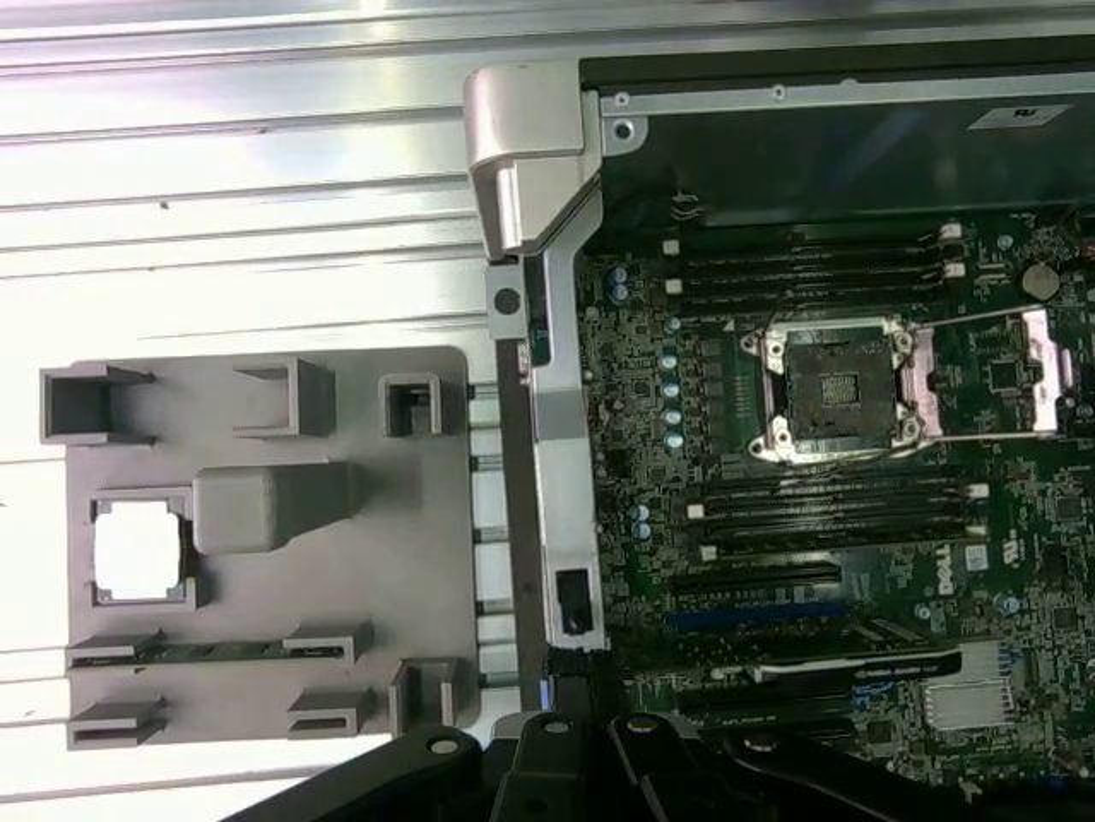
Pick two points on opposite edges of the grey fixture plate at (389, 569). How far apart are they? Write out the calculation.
Actual size ≈ 21.7 cm
Opposite edges: (70, 553), (471, 539)
Size in the image = sqrt((471 - 70)^2 + (553 - 539)^2) = 401 px
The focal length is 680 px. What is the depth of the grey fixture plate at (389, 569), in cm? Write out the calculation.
Distance from the camera = focal length * actual size / size in the image = 680 * 21.7 / 401 = 36.8 cm
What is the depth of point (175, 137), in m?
0.379
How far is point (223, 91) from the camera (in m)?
0.380
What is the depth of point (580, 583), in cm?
20.6
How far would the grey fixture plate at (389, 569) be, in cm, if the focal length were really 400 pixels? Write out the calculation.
Distance from the camera = focal length * actual size / size in the image = 400 * 21.7 / 401 = 21.6 cm
